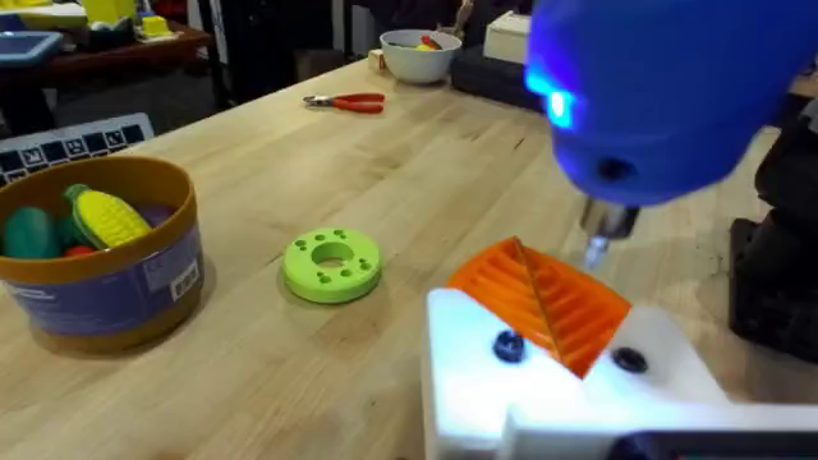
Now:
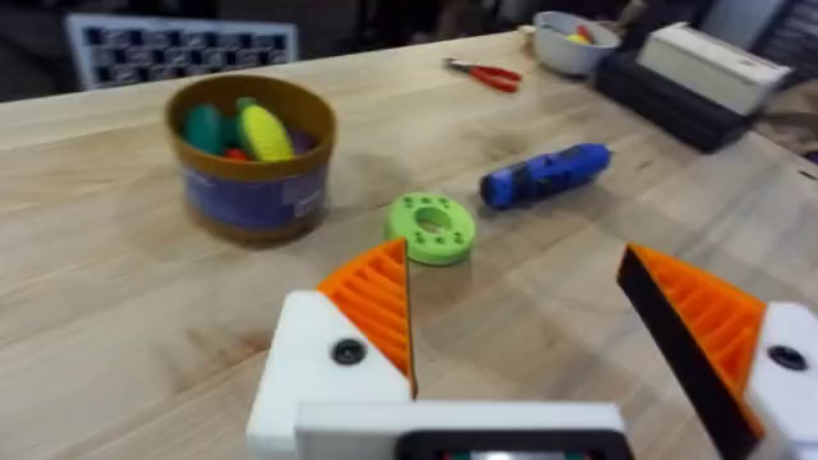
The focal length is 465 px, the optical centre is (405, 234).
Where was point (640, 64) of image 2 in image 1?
[487, 56]
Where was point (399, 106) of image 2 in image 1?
[268, 155]
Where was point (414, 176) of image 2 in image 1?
[302, 218]
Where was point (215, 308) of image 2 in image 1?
[99, 440]
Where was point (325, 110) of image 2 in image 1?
[175, 172]
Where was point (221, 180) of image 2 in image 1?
[63, 286]
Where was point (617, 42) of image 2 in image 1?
[461, 43]
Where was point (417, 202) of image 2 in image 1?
[311, 242]
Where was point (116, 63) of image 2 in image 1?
out of view
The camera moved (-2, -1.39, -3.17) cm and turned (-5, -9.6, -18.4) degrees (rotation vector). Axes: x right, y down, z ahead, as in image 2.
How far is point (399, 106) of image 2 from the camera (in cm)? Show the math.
Match in image 1: (268, 155)
Lens distortion: small
Corrected for the turn = (268, 155) rotated by (5, 9.6, 18.4) degrees = (384, 89)
Disparity in y = 89 - 106 = -17 px
Pixels from centre = 89 - 234 = -145 px
Depth = (focal length * move down - pixels from centre * move ahead) / disparity = (465 * (-1.39) - (-145) * (-3.17)) / (-17) = (-646.35 - 459.65) / (-17) = -1106 / (-17) = 65.1 cm
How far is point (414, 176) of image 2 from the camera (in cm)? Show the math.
Match in image 1: (302, 218)
Lens distortion: small
Corrected for the turn = (302, 218) rotated by (5, 9.6, 18.4) degrees = (396, 159)
Disparity in x = 396 - 414 = -18 px
Pixels from centre = 396 - 405 = -9 px
Depth = (focal length * move right - pixels from centre * move ahead) / disparity = (465 * (-2) - (-9) * (-3.17)) / (-18) = (-930 - 28.53) / (-18) = -958.53 / (-18) = 53.3 cm
